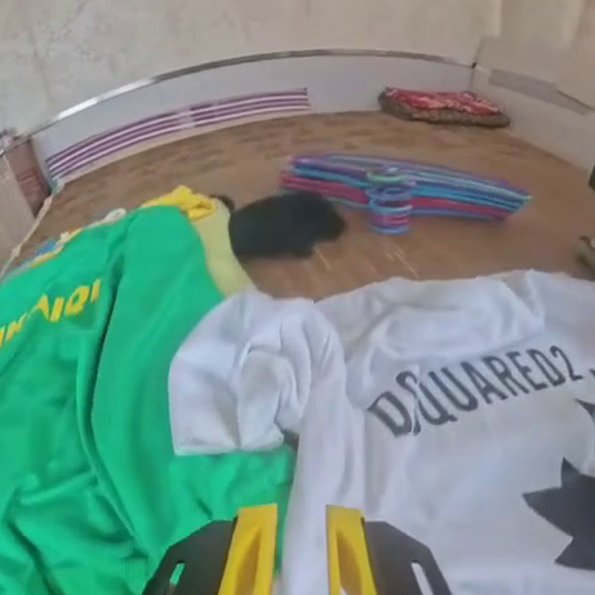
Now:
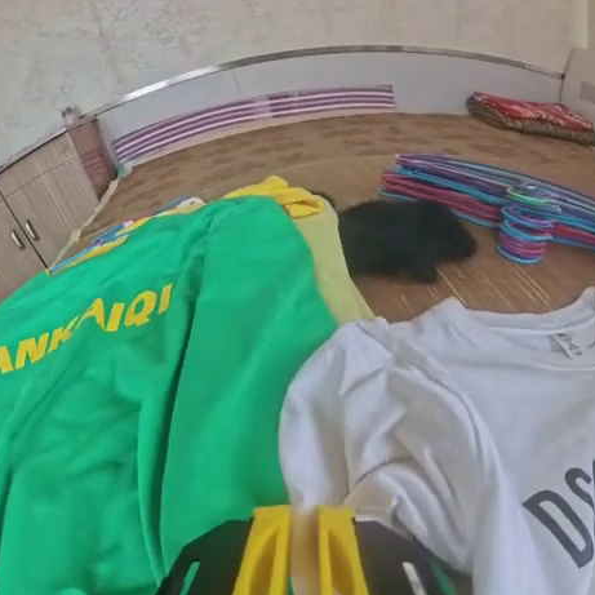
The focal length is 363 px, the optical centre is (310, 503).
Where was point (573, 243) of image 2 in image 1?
[437, 211]
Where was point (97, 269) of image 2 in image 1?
[40, 274]
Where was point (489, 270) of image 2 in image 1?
[358, 242]
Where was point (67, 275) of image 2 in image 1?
[15, 282]
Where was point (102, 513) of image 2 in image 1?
[52, 434]
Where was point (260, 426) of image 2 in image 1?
[157, 356]
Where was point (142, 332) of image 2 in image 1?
[78, 316]
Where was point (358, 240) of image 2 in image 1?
[246, 230]
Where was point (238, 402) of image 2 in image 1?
[143, 343]
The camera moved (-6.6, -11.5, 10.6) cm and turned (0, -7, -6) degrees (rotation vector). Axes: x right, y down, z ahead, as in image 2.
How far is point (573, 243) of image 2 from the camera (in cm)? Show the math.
Match in image 1: (437, 211)
Lens distortion: too large to triangulate
Depth by eye ≈ 49.5 cm
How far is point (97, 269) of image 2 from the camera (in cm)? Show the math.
Match in image 1: (40, 274)
Lens distortion: too large to triangulate
Depth by eye ≈ 43.8 cm
